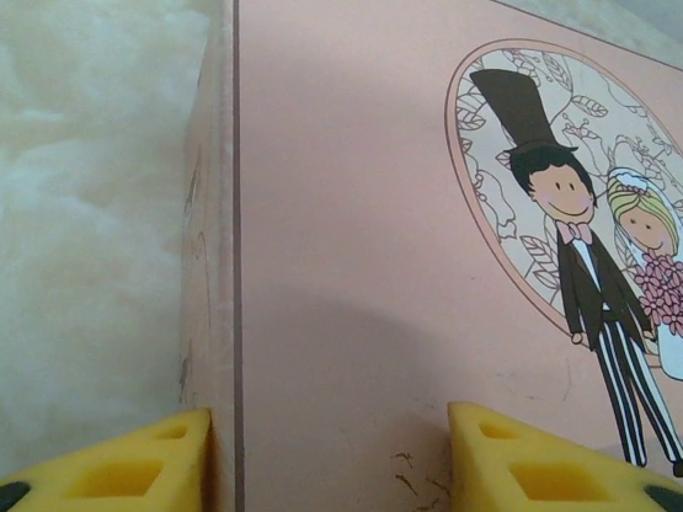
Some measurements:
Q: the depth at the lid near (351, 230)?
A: ~10.4 cm
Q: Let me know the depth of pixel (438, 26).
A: ~14.9 cm
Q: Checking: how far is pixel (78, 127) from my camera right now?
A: ~18.0 cm
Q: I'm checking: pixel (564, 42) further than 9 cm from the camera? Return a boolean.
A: true
